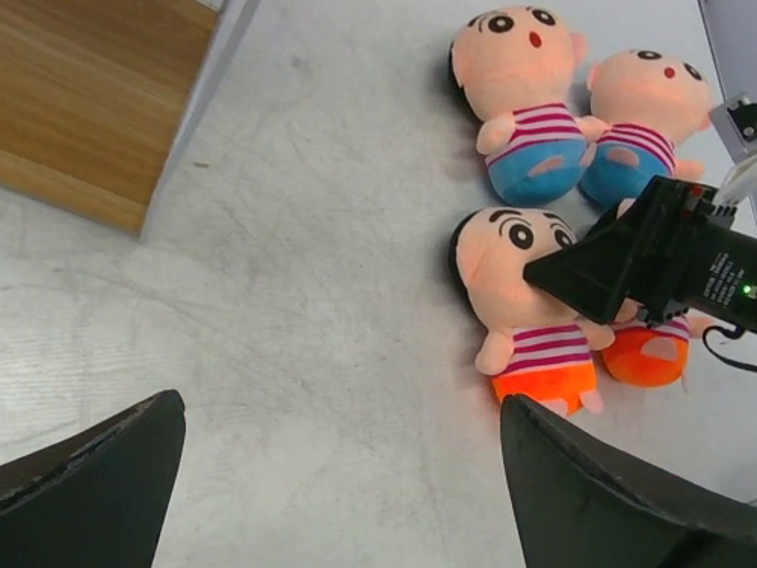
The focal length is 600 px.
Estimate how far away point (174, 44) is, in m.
0.416
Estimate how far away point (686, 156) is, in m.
0.710
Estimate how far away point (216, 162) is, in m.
0.428
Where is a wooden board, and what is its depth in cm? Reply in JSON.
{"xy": [40, 80], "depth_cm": 36.8}
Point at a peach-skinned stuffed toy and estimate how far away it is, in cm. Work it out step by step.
Location: (515, 56)
Edge pixels: (502, 9), (564, 194)
Size in pixels = sqrt((564 - 502)^2 + (194 - 9)^2) = 195 px
Physical size: about 16.1 cm
Distance from the camera = focal length * physical size / size in pixels = 600 * 16.1 / 195 = 49.5 cm
